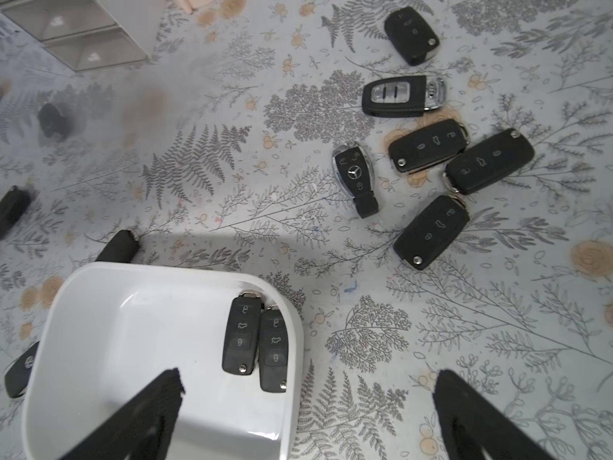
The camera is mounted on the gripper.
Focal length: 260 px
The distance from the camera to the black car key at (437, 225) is 22 centimeters.
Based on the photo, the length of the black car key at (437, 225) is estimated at 7 centimeters.
